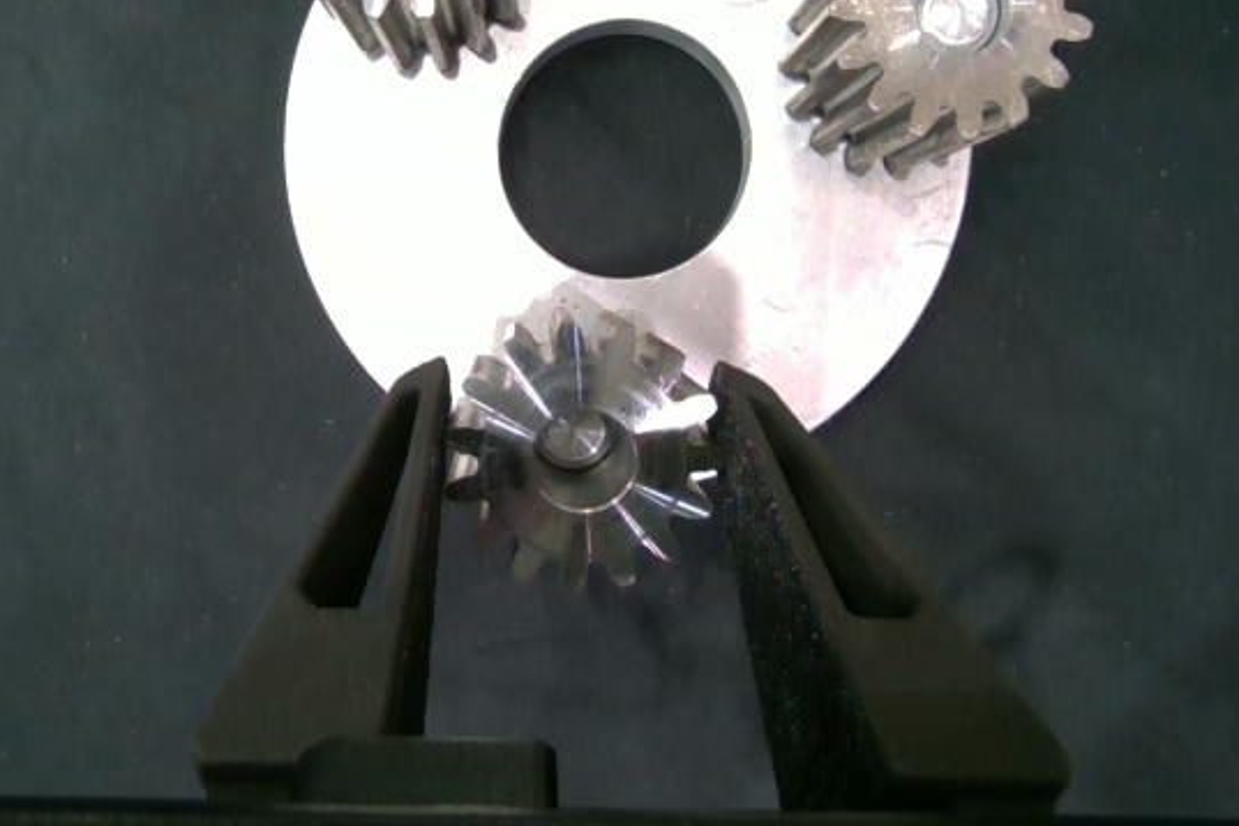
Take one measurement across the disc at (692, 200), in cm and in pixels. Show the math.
True span ≈ 13.5 cm
Edges: (286, 163), (955, 225)
Apparent span = √((955 - 286)² + (225 - 163)²) = 672 px
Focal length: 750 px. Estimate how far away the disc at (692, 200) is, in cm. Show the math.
Distance = focal length · true span / apparent span = 750 · 13.5 / 672 = 15.1 cm
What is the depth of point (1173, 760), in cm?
17.2
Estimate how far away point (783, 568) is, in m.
0.090
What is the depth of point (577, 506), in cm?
11.5
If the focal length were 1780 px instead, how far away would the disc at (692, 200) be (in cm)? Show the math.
Distance = focal length · true span / apparent span = 1780 · 13.5 / 672 = 35.8 cm
